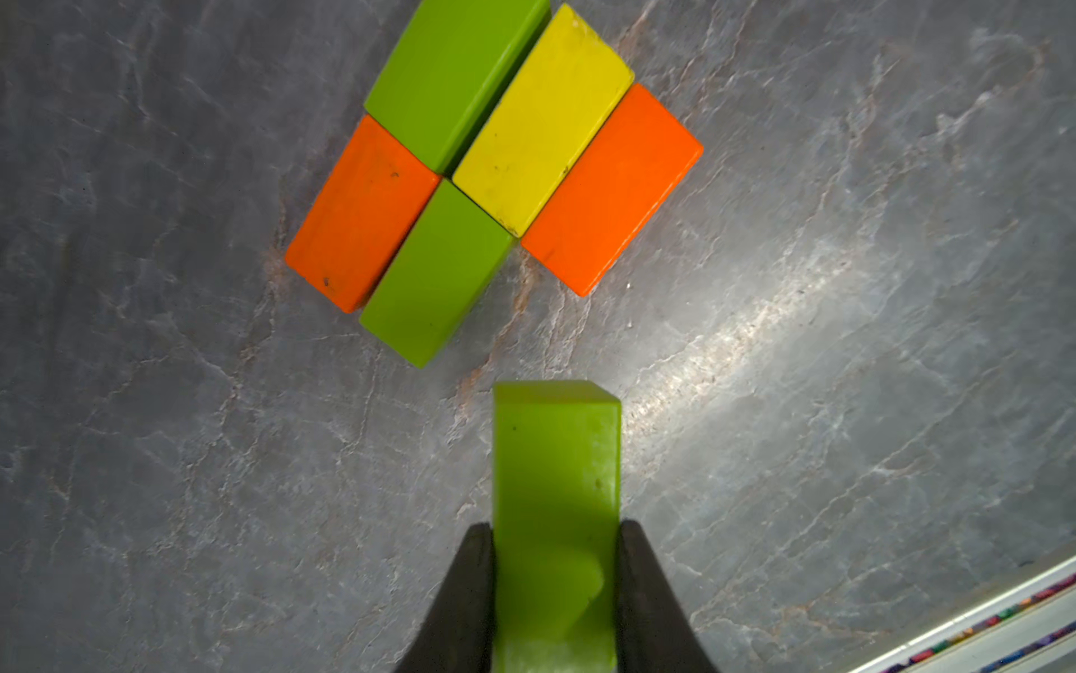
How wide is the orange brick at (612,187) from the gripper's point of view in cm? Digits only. 2.9
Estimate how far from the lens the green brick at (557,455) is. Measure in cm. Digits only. 7.9
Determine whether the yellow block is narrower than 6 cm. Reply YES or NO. YES.
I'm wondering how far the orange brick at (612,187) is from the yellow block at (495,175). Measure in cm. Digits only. 3.8
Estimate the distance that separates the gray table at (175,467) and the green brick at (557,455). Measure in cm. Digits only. 24.3
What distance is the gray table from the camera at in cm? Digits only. 20.5
